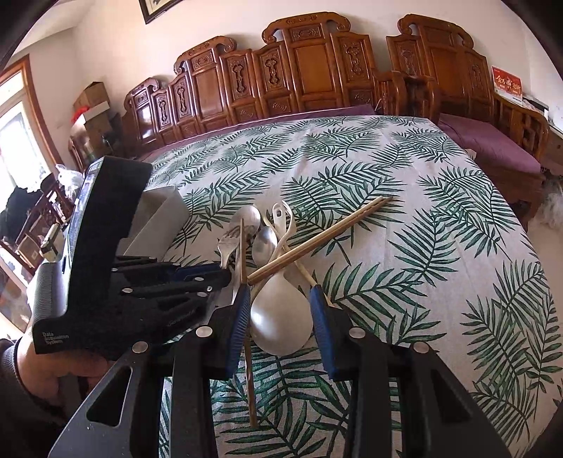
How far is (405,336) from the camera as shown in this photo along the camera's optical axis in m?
0.137

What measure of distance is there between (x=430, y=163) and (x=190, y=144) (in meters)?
0.748

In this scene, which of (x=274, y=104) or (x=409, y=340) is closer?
(x=409, y=340)

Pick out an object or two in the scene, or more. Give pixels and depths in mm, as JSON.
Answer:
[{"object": "white spoon", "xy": [282, 322], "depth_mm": 152}]

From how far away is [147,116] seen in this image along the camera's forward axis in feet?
4.453

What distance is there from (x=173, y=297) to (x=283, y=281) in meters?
0.091

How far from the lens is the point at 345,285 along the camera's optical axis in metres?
0.186

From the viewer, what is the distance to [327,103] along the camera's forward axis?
3.371ft

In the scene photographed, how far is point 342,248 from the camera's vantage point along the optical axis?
8.46 inches

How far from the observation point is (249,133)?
58.6cm

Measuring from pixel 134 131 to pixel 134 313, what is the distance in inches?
83.33

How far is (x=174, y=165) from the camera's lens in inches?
22.44

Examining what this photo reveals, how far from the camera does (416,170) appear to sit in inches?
11.19

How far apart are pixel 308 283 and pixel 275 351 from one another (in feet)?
0.229

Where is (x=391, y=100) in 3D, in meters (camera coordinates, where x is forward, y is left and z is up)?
(0.618, -0.419, 0.516)

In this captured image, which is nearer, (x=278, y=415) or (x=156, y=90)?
(x=278, y=415)

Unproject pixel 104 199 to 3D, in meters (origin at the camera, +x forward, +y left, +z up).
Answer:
(0.073, 0.080, 0.017)

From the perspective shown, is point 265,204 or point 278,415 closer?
point 278,415
